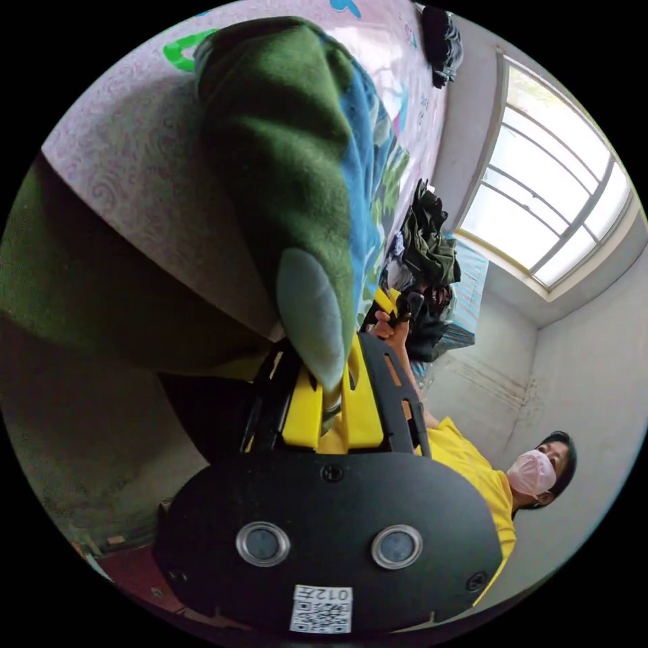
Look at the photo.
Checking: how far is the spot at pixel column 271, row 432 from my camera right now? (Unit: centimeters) Approx. 6.3 cm
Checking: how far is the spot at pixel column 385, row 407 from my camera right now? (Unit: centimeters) Approx. 7.2 cm
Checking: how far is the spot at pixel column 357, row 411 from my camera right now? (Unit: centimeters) Approx. 7.2 cm
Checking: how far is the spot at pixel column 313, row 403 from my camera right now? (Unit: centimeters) Approx. 7.6 cm
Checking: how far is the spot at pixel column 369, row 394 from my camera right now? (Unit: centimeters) Approx. 7.8 cm
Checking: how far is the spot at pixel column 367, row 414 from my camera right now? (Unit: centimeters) Approx. 7.0 cm
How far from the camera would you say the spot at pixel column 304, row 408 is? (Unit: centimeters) Approx. 7.3 cm
